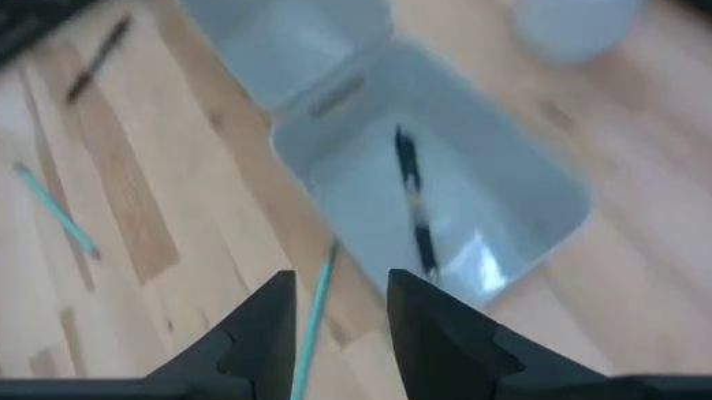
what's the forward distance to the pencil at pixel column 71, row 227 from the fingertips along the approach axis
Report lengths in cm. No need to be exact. 32 centimetres or so.
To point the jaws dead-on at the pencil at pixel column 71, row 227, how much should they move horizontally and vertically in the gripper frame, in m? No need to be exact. Go 0.25 metres left and 0.12 metres down.
